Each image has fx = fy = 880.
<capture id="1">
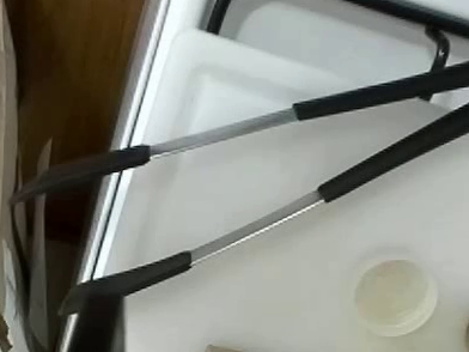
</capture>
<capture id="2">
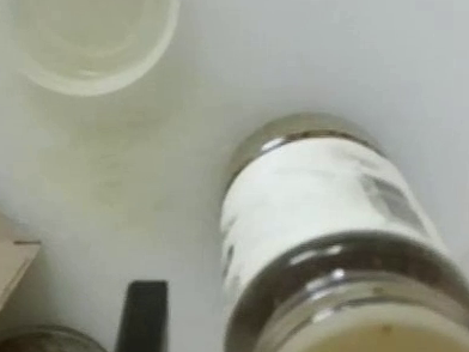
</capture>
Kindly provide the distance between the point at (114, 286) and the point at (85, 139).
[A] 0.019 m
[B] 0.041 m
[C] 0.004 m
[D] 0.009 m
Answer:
B
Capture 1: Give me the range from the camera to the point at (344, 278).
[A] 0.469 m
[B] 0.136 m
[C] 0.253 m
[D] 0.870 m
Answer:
A
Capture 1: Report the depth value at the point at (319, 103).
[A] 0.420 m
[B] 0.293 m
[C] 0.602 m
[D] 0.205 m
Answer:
A
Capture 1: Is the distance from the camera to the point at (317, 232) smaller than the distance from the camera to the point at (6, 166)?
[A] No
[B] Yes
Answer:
B
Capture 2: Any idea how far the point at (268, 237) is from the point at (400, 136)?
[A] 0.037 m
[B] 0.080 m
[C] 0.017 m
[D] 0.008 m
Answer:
B
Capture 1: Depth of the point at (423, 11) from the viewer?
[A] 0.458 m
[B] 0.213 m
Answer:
A
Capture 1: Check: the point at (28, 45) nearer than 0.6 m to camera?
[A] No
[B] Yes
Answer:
A
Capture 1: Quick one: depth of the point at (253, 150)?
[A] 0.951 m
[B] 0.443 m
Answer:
B
